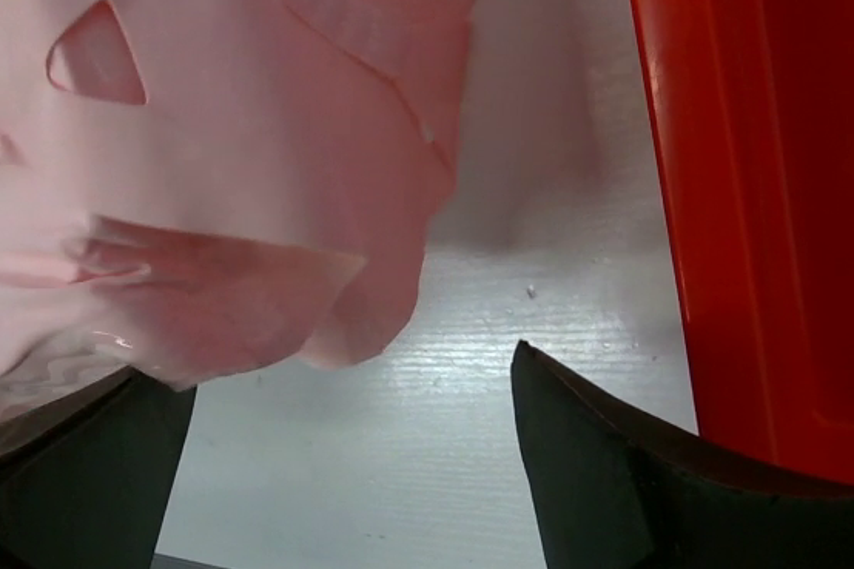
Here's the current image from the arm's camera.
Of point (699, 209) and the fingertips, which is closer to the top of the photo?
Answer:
Point (699, 209).
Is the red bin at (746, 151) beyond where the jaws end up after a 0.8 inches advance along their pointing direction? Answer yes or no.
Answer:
No.
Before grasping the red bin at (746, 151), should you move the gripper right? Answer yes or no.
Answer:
Yes.
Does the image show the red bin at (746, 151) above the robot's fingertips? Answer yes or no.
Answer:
Yes.
